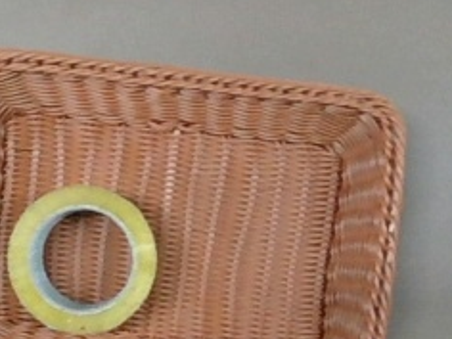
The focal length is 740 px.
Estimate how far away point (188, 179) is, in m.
0.61
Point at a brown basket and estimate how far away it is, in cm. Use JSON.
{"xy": [263, 184], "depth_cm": 60.9}
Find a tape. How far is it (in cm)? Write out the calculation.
Location: (64, 315)
Edge pixels: (8, 260), (156, 260)
Span in the image = 156 - 8 = 148 px
True span ~ 11.2 cm
Depth = focal length * true span / span in the image = 740 * 11.2 / 148 = 56.0 cm
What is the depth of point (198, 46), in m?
0.61
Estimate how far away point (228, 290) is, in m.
0.61
